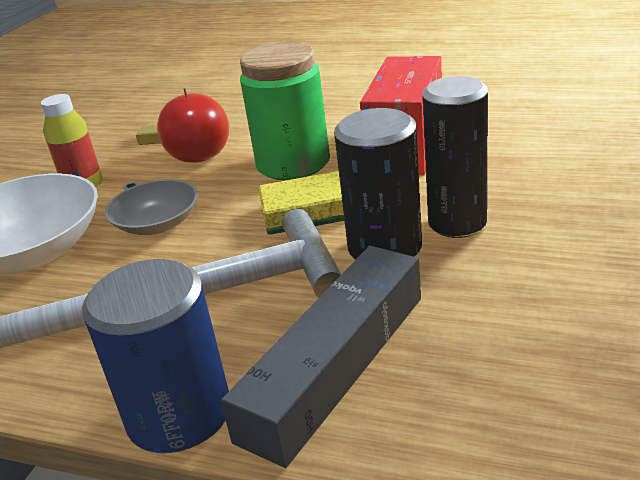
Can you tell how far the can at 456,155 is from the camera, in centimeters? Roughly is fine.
61
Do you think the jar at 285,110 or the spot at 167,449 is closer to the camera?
spot at 167,449
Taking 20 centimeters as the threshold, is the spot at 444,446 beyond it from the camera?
yes
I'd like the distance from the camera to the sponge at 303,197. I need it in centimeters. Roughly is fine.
70
